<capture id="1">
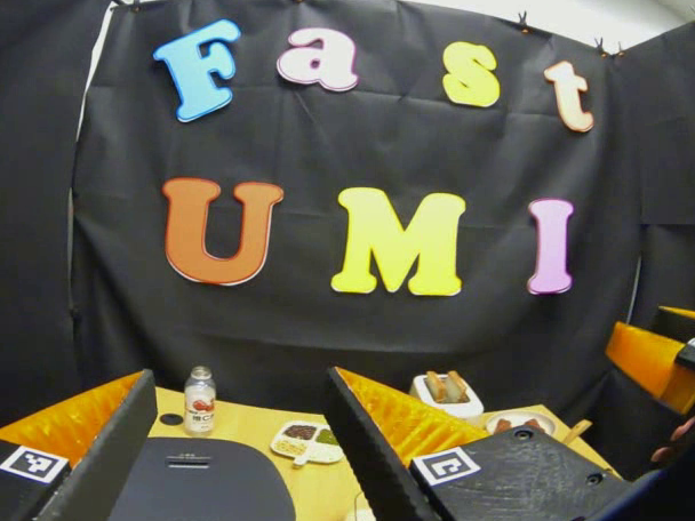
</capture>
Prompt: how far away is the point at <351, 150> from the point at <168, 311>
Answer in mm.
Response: 661 mm

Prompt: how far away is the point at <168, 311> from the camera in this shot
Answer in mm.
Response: 842 mm

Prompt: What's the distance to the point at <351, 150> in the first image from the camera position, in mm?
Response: 875 mm

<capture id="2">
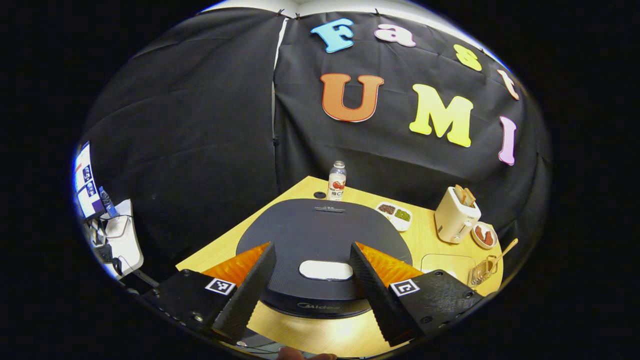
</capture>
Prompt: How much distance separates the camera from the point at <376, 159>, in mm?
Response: 708 mm

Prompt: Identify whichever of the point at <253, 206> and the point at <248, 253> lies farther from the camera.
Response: the point at <253, 206>

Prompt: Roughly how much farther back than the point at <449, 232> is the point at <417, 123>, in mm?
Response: 198 mm

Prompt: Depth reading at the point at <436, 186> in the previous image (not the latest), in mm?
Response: 905 mm

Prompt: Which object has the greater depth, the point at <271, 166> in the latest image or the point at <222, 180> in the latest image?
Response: the point at <271, 166> in the latest image

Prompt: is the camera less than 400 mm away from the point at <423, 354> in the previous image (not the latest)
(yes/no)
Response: no

